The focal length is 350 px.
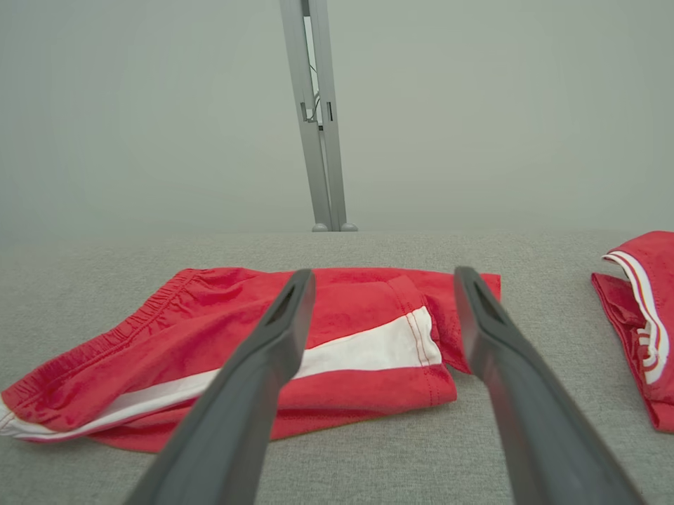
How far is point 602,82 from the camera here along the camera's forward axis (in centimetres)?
57.2

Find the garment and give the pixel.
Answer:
(224, 358)

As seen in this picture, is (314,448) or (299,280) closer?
(299,280)

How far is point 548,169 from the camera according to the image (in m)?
0.665

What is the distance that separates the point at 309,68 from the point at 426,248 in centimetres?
44.6

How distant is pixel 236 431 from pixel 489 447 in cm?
20.9

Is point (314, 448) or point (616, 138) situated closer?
point (314, 448)

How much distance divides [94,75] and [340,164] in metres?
0.538

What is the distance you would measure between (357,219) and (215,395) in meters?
0.744

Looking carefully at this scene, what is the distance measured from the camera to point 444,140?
0.677 meters

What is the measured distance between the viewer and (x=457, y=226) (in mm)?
757

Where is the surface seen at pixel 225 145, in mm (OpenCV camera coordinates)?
(-237, -230, 767)

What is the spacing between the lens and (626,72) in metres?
0.556

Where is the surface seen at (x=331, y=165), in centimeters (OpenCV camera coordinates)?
(-1.2, -18.6, 74.9)

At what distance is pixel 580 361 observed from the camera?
0.256 meters

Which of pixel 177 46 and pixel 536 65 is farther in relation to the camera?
pixel 177 46

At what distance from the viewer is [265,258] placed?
438 mm

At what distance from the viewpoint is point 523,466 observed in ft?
0.197
